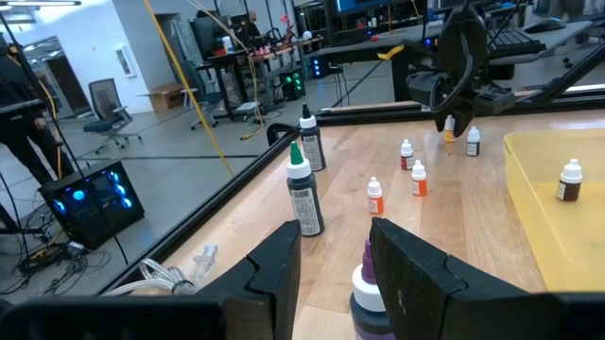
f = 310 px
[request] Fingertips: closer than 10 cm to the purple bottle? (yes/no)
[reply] no
